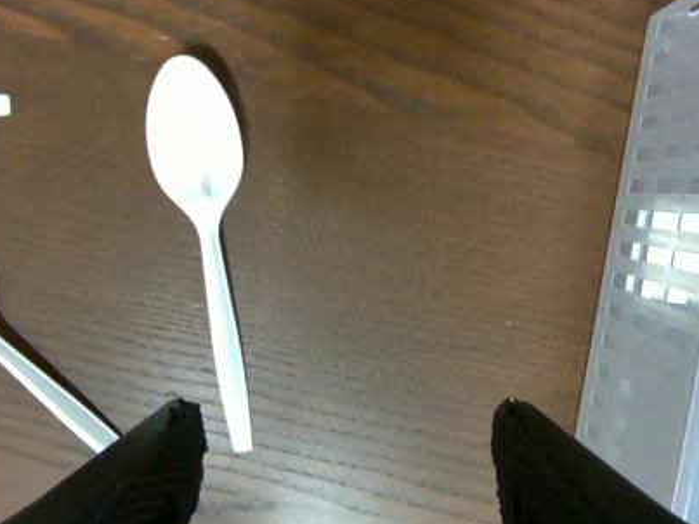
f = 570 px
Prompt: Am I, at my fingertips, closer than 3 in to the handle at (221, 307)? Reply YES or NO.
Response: NO

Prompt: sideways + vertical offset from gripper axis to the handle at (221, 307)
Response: 2.1 in to the left / 2.5 in down

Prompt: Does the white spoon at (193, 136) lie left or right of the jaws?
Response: left

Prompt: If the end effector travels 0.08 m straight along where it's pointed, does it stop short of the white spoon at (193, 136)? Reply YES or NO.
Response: YES

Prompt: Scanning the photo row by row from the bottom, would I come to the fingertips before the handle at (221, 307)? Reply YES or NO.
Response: YES

